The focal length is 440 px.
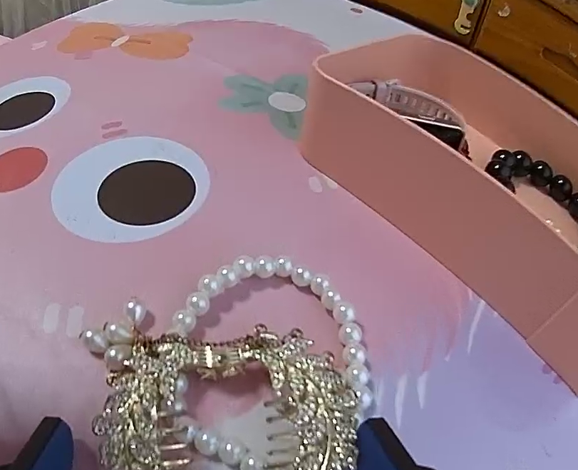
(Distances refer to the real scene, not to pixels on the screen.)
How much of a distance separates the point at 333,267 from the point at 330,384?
2.17 inches

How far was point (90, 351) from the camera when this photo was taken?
125 mm

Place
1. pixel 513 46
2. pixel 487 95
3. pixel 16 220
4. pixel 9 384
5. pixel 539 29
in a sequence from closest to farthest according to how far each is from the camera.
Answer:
pixel 9 384
pixel 16 220
pixel 487 95
pixel 539 29
pixel 513 46

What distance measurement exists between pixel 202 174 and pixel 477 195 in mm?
115

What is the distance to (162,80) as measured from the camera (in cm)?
24.3

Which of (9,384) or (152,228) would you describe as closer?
(9,384)

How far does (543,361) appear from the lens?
0.508 ft

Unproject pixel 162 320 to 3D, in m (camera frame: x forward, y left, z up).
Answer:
(0.138, 0.041, -0.028)

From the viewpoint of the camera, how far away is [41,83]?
0.763 ft

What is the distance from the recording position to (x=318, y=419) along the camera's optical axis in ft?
0.367

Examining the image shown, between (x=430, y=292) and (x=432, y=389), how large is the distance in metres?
0.041

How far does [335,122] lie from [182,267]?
0.088m

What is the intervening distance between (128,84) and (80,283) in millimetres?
146

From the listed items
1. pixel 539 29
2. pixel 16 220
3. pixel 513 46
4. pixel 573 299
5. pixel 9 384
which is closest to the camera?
pixel 9 384

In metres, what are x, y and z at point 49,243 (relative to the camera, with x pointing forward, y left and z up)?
(0.151, 0.092, -0.001)

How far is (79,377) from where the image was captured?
0.389 ft

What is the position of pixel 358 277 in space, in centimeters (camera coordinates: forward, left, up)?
(16.4, -2.6, -1.6)

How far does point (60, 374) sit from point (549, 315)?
0.177 m

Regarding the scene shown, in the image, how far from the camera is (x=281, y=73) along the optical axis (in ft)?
0.875

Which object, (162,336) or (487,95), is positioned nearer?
(162,336)

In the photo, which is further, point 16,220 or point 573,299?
point 16,220

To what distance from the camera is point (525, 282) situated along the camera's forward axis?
0.490 feet

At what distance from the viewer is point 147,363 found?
0.117m
